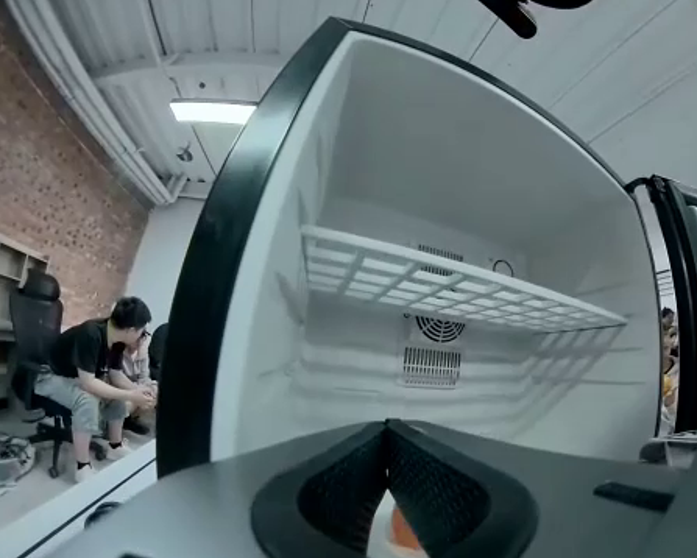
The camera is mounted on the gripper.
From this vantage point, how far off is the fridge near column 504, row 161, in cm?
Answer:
20.5cm.
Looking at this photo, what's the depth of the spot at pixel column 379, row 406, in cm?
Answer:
26.8cm.
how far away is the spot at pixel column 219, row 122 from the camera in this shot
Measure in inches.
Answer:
63.2in.
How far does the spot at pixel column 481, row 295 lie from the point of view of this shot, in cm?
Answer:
17.3cm.
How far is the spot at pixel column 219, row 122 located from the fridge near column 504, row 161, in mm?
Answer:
2131mm.
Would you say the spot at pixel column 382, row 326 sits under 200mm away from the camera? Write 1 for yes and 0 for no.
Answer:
0
